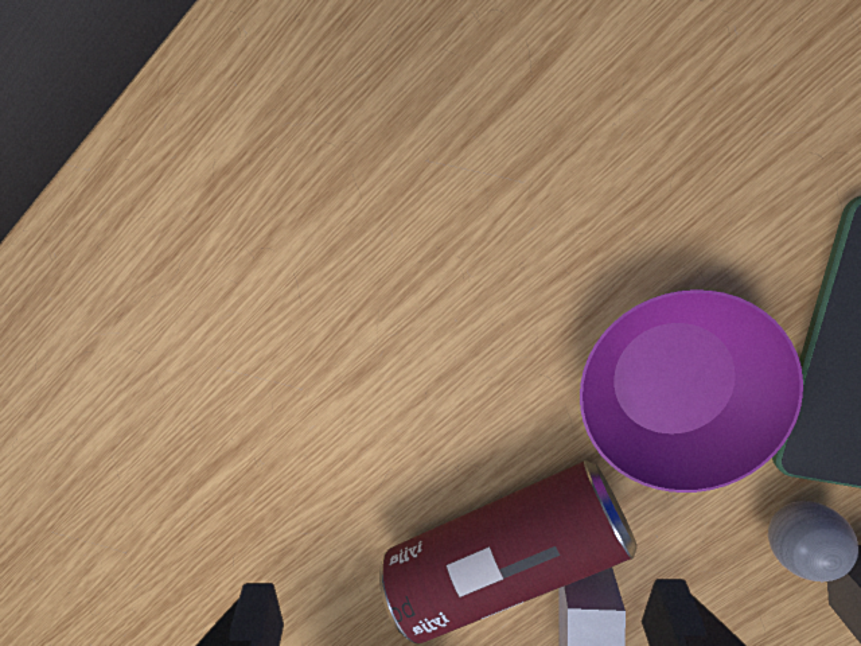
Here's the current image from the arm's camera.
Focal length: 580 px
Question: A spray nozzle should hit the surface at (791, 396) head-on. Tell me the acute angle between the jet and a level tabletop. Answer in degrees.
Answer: approximately 28 degrees

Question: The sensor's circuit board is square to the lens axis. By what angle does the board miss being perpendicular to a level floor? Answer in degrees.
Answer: approximately 76 degrees

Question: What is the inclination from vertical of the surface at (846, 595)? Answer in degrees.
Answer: approximately 0 degrees

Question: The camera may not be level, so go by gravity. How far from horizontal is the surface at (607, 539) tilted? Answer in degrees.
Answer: approximately 2 degrees

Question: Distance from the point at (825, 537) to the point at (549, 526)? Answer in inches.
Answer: approximately 5 inches

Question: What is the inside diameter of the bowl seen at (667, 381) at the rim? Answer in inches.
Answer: approximately 4 inches

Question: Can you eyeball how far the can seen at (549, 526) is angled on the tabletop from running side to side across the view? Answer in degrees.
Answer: approximately 30 degrees

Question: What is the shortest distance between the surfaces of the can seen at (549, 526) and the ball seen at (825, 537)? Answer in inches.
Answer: approximately 3 inches

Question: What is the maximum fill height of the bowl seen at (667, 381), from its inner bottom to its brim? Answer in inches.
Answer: approximately 1 inch

